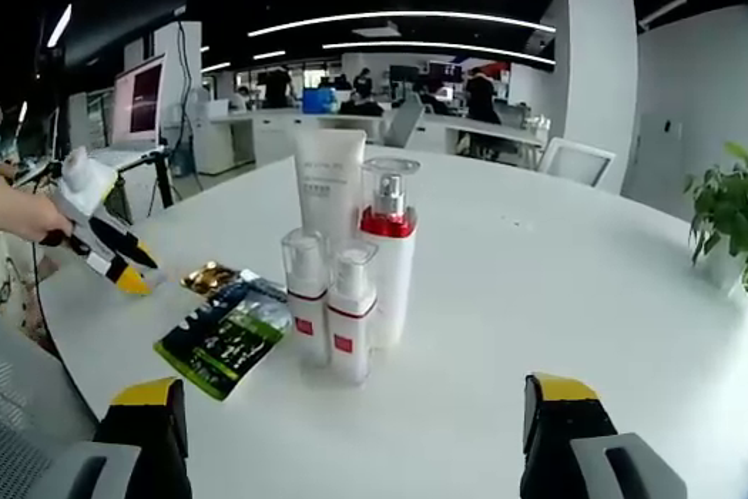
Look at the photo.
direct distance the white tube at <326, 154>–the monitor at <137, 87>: 76.0 cm
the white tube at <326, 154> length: 8.9 cm
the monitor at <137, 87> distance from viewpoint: 57.2 cm
